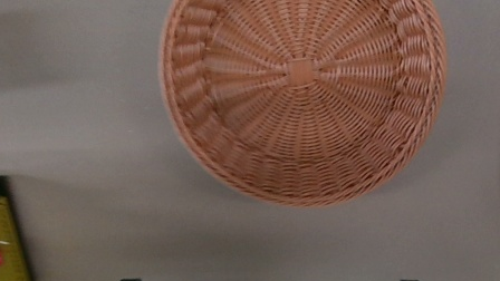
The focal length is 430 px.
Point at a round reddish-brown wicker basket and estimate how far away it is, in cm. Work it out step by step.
Position in the image: (301, 64)
Opposite edges: (162, 50), (444, 75)
Span in the image = sqrt((444 - 162)^2 + (75 - 50)^2) = 283 px
Real span: about 28.7 cm
Depth = focal length * real span / span in the image = 430 * 28.7 / 283 = 43.6 cm
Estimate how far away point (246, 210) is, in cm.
55.3
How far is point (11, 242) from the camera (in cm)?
55.0
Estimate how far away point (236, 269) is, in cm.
58.1
